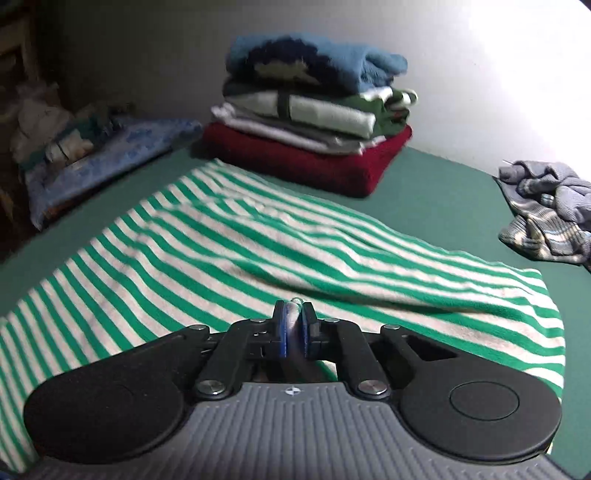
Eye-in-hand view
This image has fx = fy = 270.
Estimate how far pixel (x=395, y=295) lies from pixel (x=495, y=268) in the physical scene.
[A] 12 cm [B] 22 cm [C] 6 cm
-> A
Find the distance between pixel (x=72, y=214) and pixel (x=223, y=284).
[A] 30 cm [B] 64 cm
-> A
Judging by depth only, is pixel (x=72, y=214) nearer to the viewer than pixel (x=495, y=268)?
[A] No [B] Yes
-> A
